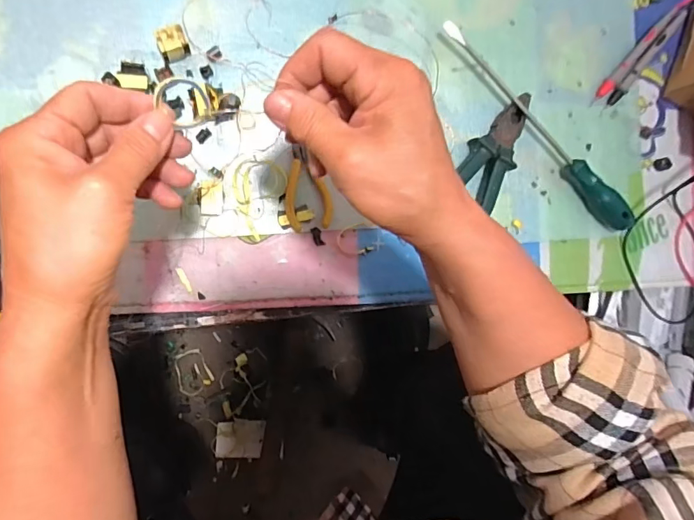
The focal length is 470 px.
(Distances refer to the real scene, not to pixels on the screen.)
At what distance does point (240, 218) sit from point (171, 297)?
100 millimetres

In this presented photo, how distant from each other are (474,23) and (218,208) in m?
0.333

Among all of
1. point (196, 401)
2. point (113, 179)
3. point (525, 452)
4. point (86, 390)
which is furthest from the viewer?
point (196, 401)

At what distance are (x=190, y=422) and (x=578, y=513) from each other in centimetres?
59.1

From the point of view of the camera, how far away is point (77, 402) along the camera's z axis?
0.721ft

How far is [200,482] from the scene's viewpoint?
722 mm

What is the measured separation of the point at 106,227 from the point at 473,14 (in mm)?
461

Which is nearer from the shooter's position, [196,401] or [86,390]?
[86,390]

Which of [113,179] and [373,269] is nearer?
[113,179]

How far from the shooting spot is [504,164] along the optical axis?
1.623 feet

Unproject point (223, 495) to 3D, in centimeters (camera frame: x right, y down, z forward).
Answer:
(-19.8, 37.2, 72.9)

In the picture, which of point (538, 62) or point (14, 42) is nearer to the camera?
point (14, 42)

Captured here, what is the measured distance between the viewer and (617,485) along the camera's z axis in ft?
0.874

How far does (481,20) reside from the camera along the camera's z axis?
0.510 m

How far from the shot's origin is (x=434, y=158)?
0.766 ft

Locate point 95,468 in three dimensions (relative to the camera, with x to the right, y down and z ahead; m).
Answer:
(-0.130, 0.108, 0.231)

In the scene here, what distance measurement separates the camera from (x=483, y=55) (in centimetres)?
51.4

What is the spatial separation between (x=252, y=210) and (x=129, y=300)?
14.3cm

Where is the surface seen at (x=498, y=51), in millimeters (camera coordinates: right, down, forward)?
(159, -223, 516)

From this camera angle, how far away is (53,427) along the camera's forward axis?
208mm

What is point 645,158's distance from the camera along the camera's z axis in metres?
0.572

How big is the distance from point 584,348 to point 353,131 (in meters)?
0.175

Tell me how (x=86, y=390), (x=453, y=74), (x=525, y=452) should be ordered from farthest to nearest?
(x=453, y=74) → (x=525, y=452) → (x=86, y=390)
